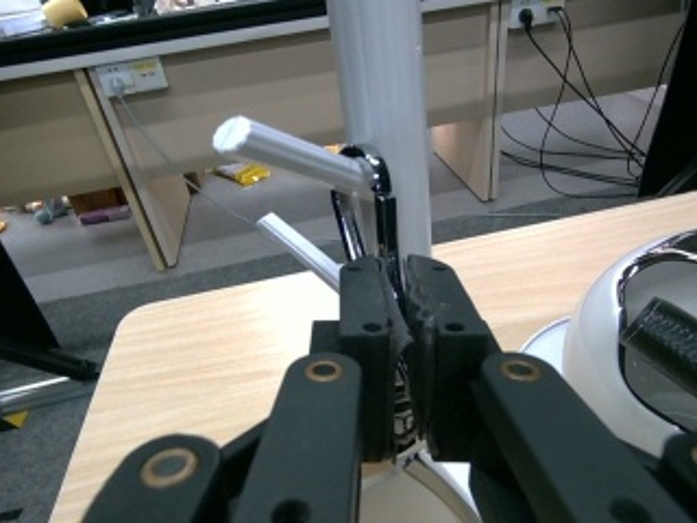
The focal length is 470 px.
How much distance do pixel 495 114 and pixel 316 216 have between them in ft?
2.50

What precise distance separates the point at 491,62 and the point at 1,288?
1.49m

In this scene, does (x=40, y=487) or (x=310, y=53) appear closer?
(x=40, y=487)

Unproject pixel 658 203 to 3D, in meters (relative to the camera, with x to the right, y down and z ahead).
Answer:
(0.304, -0.057, 0.456)

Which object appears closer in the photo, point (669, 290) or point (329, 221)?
point (669, 290)

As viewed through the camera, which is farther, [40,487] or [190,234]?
[190,234]

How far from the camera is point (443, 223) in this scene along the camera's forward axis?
1674mm

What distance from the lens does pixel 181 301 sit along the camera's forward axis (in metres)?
0.41

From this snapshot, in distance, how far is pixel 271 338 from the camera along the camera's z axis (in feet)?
1.17

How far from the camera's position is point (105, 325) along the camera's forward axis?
144.8cm

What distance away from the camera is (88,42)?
104.8 cm

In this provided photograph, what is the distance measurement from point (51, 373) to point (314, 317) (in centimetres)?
110.0

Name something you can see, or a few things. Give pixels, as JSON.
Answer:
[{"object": "thin metal lever", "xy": [386, 223]}]

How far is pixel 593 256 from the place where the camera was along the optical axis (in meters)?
0.40

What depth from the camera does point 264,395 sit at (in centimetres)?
31.1

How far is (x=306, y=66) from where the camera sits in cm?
141.9

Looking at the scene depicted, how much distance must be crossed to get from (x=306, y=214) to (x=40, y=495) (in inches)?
48.91

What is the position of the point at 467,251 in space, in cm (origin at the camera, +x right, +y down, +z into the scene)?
(10.6, -0.9, 42.2)
